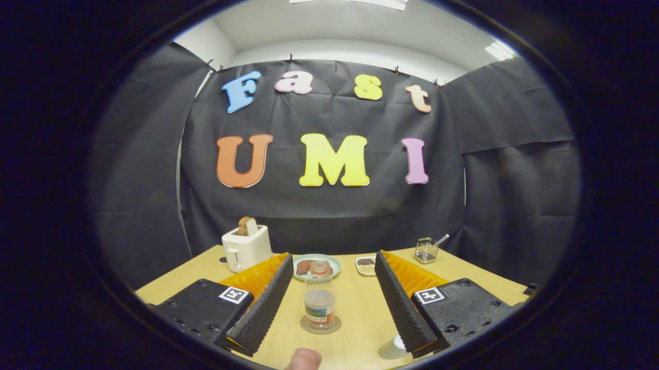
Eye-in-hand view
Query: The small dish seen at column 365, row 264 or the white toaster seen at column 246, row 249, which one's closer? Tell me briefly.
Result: It's the white toaster.
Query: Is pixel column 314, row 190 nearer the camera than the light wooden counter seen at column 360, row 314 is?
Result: no
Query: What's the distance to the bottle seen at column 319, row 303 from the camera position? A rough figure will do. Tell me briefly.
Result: It's about 9 inches away.
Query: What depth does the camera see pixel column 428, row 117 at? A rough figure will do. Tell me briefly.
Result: Somewhere near 36 inches.
